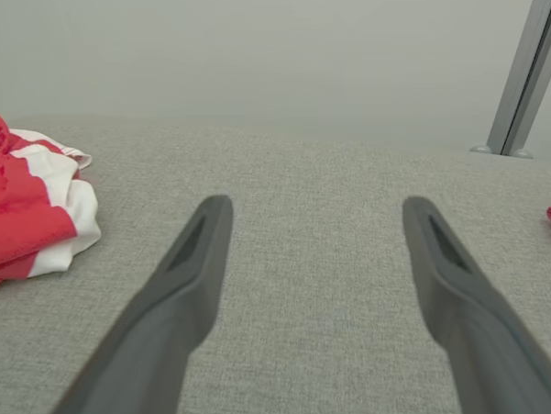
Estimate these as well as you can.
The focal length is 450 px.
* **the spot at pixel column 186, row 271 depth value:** 8.5 centimetres.
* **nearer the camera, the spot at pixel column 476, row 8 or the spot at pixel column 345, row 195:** The spot at pixel column 345, row 195.
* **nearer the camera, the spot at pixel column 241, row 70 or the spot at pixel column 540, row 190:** The spot at pixel column 540, row 190.
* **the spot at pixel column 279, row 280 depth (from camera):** 26.8 centimetres.
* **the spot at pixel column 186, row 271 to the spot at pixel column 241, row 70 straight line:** 68.0 centimetres.
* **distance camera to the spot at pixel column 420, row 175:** 37.9 centimetres.
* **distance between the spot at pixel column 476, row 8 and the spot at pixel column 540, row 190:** 36.7 centimetres.
